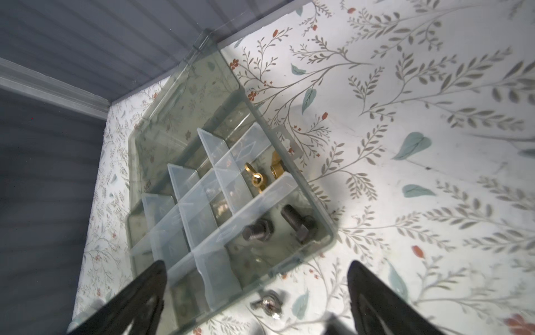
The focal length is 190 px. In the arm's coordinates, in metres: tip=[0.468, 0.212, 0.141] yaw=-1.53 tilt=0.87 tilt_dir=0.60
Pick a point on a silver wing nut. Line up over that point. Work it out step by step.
Silver wing nut: at (268, 304)
Spot straight below the gripper: (324, 241)
Gap right in the picture ≈ -0.069 m
Gap up in the picture ≈ -0.068 m
Picture right, in the arm's axes = (cos(yaw), sin(yaw)) = (cos(-1.53), sin(-1.53)) = (0.041, -0.999)
Picture up, in the arm's axes = (-sin(yaw), cos(yaw)) = (0.999, 0.041)
Move = gap right × picture right + gap up × picture up = -0.069 × (0.041, -0.999) + (-0.068) × (0.999, 0.041) = (-0.071, 0.066) m
New position = tip + move = (0.468, 0.212) + (-0.071, 0.066) = (0.397, 0.278) m
Distance to move = √((-0.071)² + 0.066²) = 0.097 m
Lined up already (within 0.02 m)? 0.097 ≥ 0.02, so no
